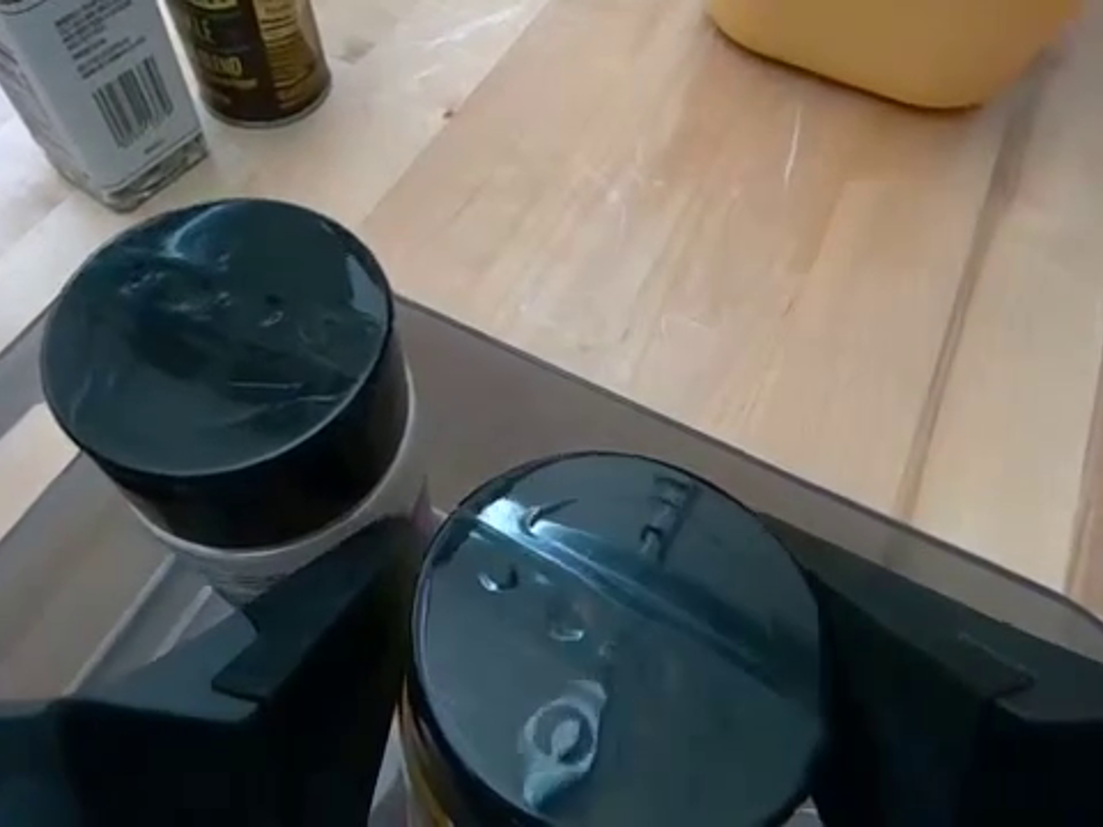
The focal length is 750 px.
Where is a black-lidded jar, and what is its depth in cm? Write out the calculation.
Pixel: (612, 710)
Edges: (414, 639), (819, 639)
Apparent span = 819 - 414 = 405 px
True span ≈ 4.3 cm
Depth = focal length * true span / apparent span = 750 * 4.3 / 405 = 8.0 cm
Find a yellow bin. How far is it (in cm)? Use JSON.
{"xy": [934, 53], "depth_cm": 26.4}
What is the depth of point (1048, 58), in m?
0.309
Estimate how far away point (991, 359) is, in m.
0.235
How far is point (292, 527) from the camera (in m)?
0.099
